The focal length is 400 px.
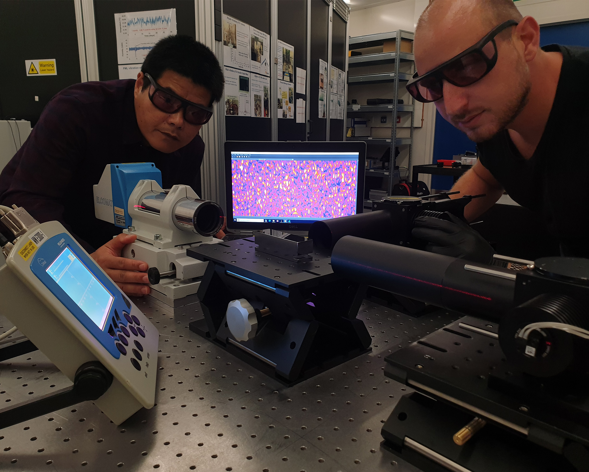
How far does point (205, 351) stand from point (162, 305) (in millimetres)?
283

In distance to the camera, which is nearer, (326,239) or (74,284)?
(74,284)

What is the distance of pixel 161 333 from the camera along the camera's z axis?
87cm

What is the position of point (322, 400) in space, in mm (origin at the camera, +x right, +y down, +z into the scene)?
(46, 266, 643)

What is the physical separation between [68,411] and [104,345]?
6.4 inches

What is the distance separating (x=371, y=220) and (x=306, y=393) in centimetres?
33

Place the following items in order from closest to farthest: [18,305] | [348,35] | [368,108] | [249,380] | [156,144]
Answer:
[18,305]
[249,380]
[156,144]
[348,35]
[368,108]

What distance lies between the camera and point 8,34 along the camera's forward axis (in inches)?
81.8

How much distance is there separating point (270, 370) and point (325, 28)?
321 centimetres

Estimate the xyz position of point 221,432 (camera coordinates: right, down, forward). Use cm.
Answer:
(-11, 28, 57)

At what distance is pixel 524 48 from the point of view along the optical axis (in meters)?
0.88

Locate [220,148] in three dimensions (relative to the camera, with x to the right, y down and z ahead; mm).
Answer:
(-400, -474, 2146)

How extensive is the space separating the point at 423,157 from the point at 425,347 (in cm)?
546

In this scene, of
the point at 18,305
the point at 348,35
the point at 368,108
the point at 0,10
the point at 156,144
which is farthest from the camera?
the point at 368,108

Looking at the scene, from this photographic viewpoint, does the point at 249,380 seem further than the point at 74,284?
Yes

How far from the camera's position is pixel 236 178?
1.54 m

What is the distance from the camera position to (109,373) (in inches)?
21.2

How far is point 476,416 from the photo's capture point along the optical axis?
459mm

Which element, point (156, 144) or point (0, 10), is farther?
point (0, 10)

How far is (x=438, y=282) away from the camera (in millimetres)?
483

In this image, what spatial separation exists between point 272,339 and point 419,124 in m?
5.37

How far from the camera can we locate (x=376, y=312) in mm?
989

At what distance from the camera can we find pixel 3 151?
2.09 metres
